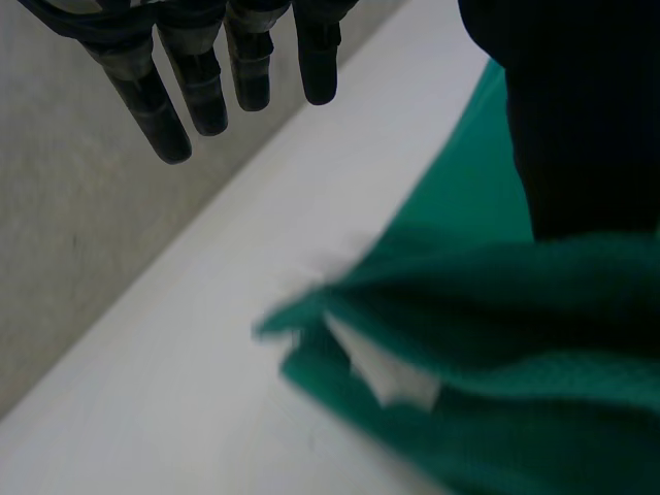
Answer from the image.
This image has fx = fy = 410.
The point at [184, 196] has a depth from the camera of 632 millimetres.
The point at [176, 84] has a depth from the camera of 596 millimetres.
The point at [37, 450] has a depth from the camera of 402 millimetres.
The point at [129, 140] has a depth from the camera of 580 millimetres.
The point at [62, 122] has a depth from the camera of 537 millimetres.
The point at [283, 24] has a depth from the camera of 666 millimetres.
